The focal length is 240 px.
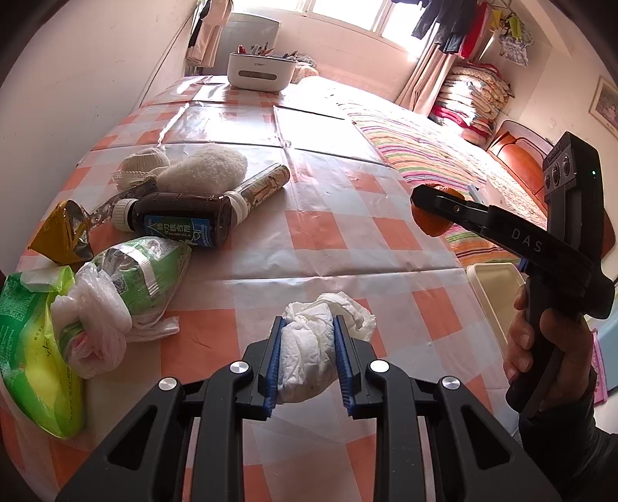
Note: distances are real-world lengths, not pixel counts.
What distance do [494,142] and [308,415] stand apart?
2830 millimetres

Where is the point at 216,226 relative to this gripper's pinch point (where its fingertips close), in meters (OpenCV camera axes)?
(-0.066, -0.061, 0.031)

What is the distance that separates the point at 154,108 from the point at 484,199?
0.834 metres

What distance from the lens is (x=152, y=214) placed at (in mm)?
154

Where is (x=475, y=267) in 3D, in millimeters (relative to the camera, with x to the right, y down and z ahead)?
(239, 7, 281)

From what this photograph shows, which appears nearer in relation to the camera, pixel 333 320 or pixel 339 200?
pixel 333 320

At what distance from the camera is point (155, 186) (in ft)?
0.613

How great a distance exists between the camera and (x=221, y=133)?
13.22 inches

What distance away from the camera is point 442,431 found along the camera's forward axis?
0.048 m

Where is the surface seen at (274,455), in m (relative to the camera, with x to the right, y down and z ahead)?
(-0.021, 0.120, 0.110)

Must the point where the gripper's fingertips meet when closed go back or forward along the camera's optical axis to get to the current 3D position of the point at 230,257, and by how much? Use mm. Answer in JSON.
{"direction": "forward", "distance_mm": 63}

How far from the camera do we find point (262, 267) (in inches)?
7.74

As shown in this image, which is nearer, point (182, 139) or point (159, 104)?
point (182, 139)

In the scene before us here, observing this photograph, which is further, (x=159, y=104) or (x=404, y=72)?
(x=404, y=72)

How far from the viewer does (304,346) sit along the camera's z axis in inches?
3.88

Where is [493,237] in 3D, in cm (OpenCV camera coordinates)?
(10.3, -1.4, 10.2)

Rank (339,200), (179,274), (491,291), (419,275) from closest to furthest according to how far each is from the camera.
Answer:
1. (179,274)
2. (419,275)
3. (339,200)
4. (491,291)

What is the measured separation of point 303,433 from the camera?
124mm

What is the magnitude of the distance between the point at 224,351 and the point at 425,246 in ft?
0.871

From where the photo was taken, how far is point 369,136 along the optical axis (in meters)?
0.581

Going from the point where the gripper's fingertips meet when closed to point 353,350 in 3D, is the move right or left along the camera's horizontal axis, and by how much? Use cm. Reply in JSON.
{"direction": "right", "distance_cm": 1.8}

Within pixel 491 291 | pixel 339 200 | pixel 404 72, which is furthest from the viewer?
pixel 404 72

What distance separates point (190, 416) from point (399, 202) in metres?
0.359

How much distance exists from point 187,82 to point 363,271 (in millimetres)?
819

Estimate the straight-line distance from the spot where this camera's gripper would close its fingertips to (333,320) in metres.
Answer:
0.020

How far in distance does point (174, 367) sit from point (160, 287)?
54 mm

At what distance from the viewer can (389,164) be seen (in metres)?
0.427
